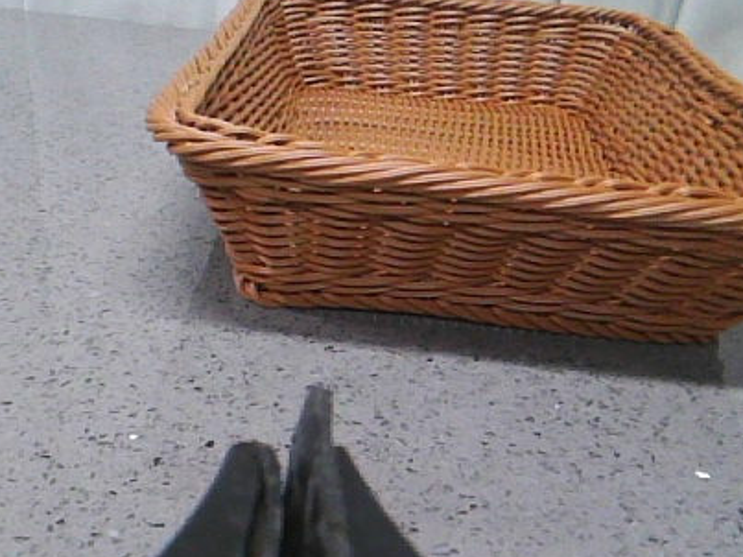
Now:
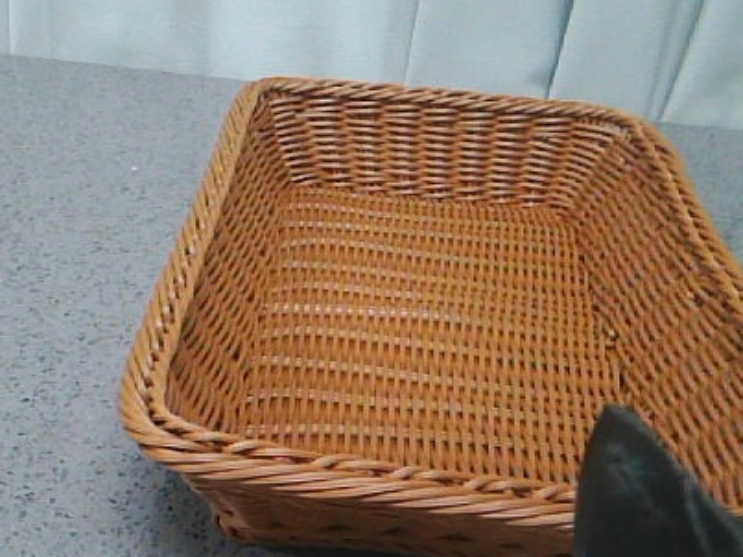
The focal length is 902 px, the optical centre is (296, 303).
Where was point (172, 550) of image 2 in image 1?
[196, 308]
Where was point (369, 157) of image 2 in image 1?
[380, 61]
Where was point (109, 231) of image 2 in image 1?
[123, 115]
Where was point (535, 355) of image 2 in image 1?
hidden
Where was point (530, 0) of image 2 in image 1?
out of view
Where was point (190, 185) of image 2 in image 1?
hidden
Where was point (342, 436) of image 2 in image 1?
hidden
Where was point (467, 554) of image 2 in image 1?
[499, 304]
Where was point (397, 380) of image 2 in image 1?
hidden
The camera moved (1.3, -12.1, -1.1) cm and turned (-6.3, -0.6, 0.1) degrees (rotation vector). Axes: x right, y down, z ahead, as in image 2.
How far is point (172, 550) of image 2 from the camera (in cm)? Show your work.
In image 1: (196, 308)
Lens distortion: small
Corrected for the turn = (196, 308) rotated by (6.3, 0.6, -0.1) degrees = (205, 209)
Shift in y = 209 - 550 = -341 px
Pixels from centre = 209 - 303 = -94 px
Depth = (focal length * move down - pixels from centre * move ahead) / shift = (902 * (-12.1) - (-94) * (-1.1)) / (-341) = (-10914.2 - 103.4) / (-341) = -11017.6 / (-341) = 32.3 cm
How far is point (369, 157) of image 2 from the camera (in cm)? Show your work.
In image 1: (380, 61)
Lens distortion: small
Corrected for the turn = (380, 61) rotated by (6.3, 0.6, -0.1) degrees = (392, -49)
Shift in y = -49 - 157 = -206 px
Pixels from centre = -49 - 303 = -352 px
Depth = (focal length * move down - pixels from centre * move ahead) / shift = (902 * (-12.1) - (-352) * (-1.1)) / (-206) = (-10914.2 - 387.2) / (-206) = -11301.4 / (-206) = 54.9 cm
